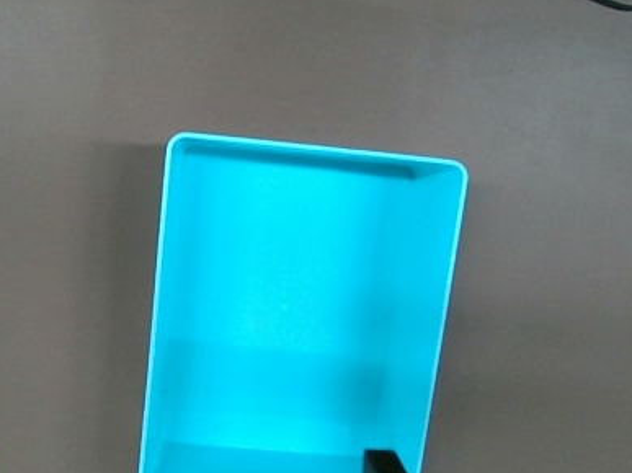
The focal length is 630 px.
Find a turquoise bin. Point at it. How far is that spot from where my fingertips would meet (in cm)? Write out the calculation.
Where the fingertips would meet: pixel (181, 461), depth: about 16.4 cm
Turquoise bin: pixel (306, 261), depth: about 61.3 cm
Forward = object depth - fingertip depth = 61.3 - 16.4 = 44.9 cm
Right of the fingertips: about 9.1 cm
Down from the fingertips: about -3.0 cm
Distance = sqrt(forward^2 + right^2 + down^2) = sqrt(44.9^2 + 9.1^2 + (-3.0)^2) = 45.9 cm
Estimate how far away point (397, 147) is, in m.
0.600
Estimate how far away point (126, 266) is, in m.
0.608
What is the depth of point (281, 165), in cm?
59.8
